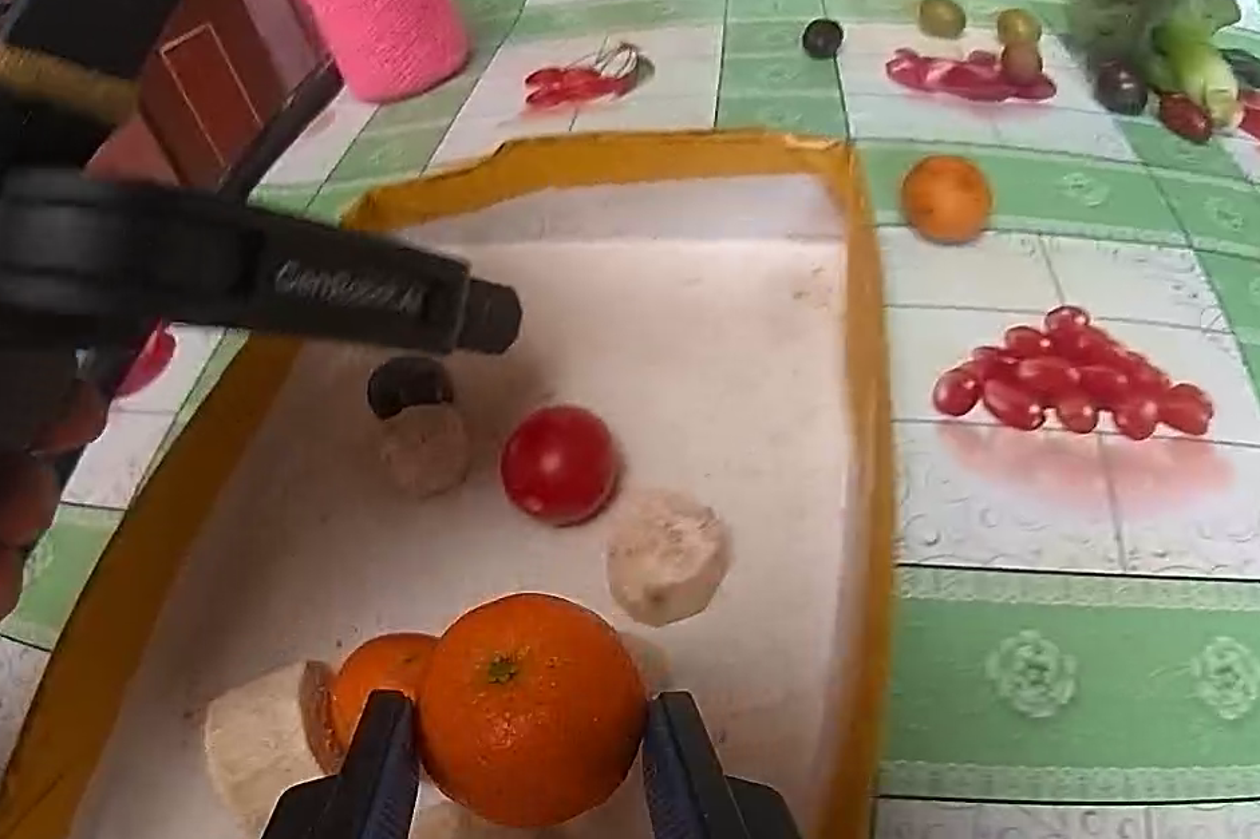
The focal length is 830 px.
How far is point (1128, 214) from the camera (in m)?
0.238
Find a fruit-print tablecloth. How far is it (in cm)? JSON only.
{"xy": [1197, 613], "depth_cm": 15.5}
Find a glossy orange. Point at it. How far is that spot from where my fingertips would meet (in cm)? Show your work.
Where the fingertips would meet: at (526, 727), depth ≈ 12.9 cm
Glossy orange: at (530, 709), depth ≈ 10.9 cm
Ahead = object depth − fingertip depth = 10.9 − 12.9 = -2.0 cm
Right of the fingertips ≈ 0.0 cm
Down from the fingertips ≈ -0.8 cm
Straight-line distance = √(ahead² + right² + down²) = √((-2.0)² + 0.0² + (-0.8)²) = 2.2 cm
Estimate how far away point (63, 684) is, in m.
0.190
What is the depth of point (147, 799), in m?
0.200
